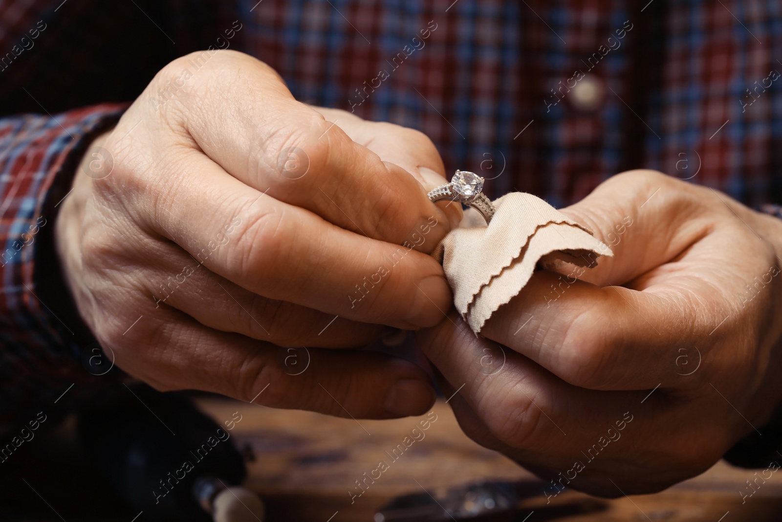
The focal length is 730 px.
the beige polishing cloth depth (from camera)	20.9 centimeters
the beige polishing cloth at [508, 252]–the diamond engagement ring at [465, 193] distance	2.7 centimeters
